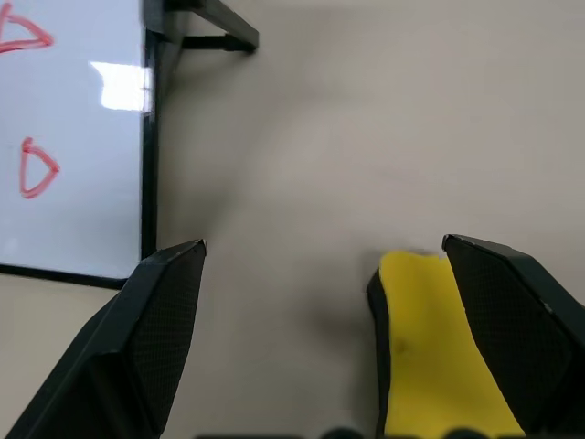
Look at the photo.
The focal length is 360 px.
Is the surface at column 370, row 299 further away from the camera than the surface at column 157, row 269?
=> yes
Is the surface at column 141, row 345 further away from the camera than the surface at column 250, row 211?
=> no
Is the surface at column 179, row 263 further away from the camera than the surface at column 35, row 196?
=> no
how far between the surface at column 179, row 263 and the surface at column 399, row 325
=> Roughly 7.6 centimeters in a straight line.
How far away from the viewer does the surface at column 399, row 325 sit?
=> 11.9 centimeters.
